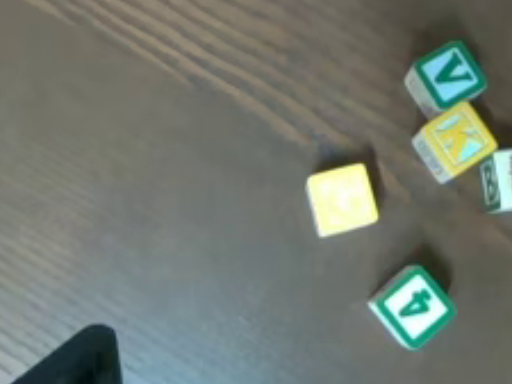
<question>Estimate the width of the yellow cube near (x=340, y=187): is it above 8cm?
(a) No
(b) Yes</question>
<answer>a</answer>
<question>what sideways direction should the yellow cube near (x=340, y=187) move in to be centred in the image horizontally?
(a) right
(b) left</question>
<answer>b</answer>
